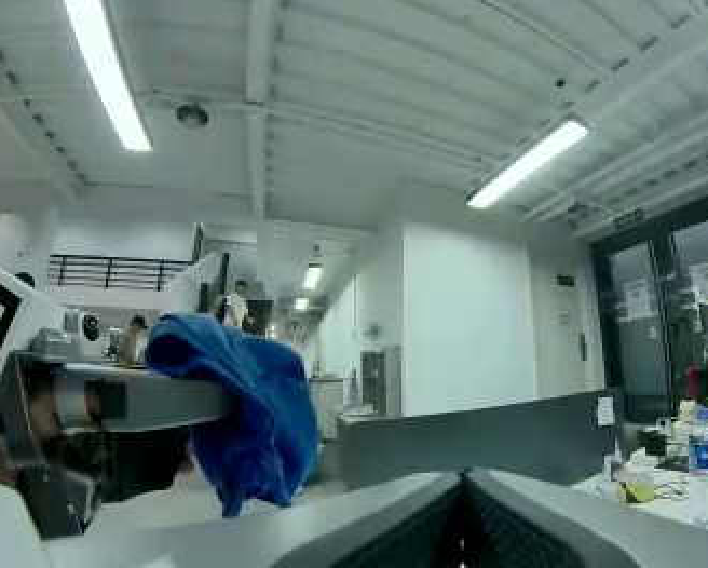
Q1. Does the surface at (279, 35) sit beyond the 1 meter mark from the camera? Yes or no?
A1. yes

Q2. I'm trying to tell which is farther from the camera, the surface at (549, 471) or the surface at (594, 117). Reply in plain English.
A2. As for the surface at (549, 471) and the surface at (594, 117), the farther away is the surface at (594, 117).

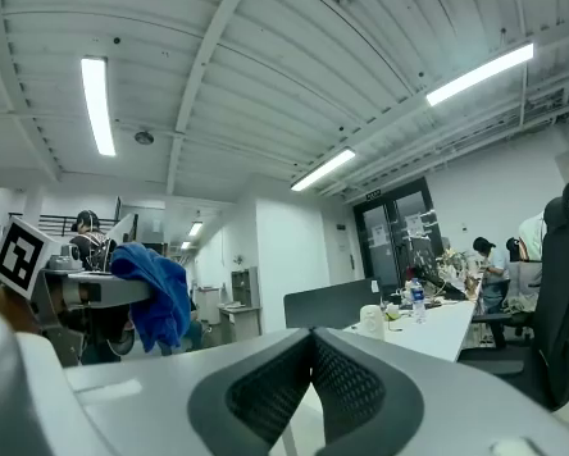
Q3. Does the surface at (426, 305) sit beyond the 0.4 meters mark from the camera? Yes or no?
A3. yes

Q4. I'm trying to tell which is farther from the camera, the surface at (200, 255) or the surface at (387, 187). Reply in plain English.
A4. As for the surface at (200, 255) and the surface at (387, 187), the farther away is the surface at (200, 255).

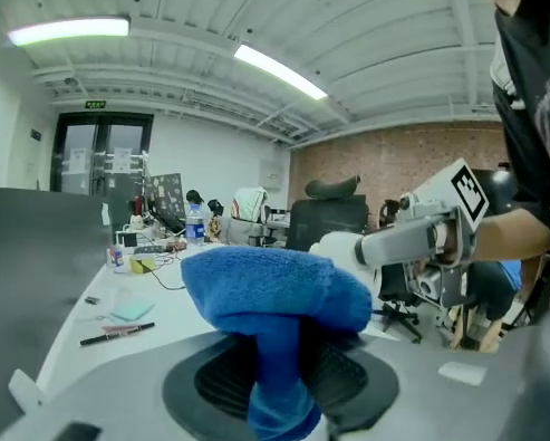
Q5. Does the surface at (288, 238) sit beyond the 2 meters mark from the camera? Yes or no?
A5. no

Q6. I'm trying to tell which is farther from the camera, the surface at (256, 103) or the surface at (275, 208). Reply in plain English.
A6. As for the surface at (256, 103) and the surface at (275, 208), the farther away is the surface at (275, 208).

